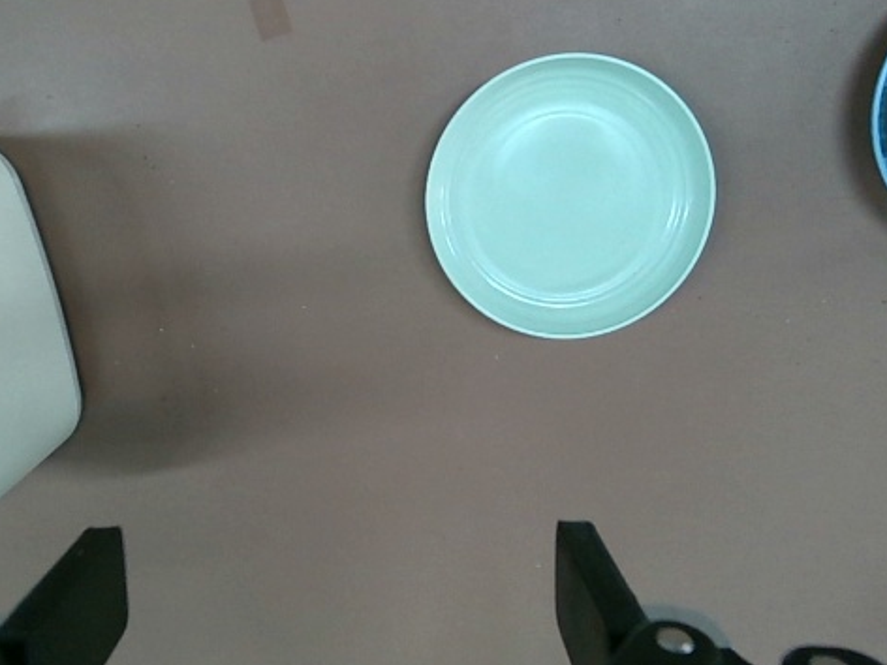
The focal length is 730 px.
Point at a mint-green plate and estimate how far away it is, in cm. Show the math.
Location: (570, 181)
Endpoints: (427, 196), (715, 196)
Span in the image = 715 - 427 = 288 px
Actual span ≈ 20.1 cm
Distance from the camera = focal length · actual span / span in the image = 730 · 20.1 / 288 = 50.9 cm
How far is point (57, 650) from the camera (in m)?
0.119
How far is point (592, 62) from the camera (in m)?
0.492
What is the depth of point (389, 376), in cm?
56.7
